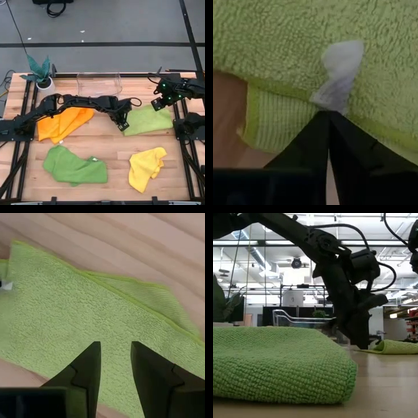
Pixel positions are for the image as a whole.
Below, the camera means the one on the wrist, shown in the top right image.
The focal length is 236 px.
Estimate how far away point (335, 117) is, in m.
0.099
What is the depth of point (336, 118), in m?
0.097
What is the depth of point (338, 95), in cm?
10.2
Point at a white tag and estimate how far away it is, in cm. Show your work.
Position in the image: (325, 99)
Edges: (327, 109), (347, 40)
Size in pixels = √((347 - 327)² + (109 - 40)²) = 72 px
Physical size ≈ 3.1 cm
Distance from the camera = focal length × physical size / size in pixels = 236 × 3.1 / 72 = 10.2 cm
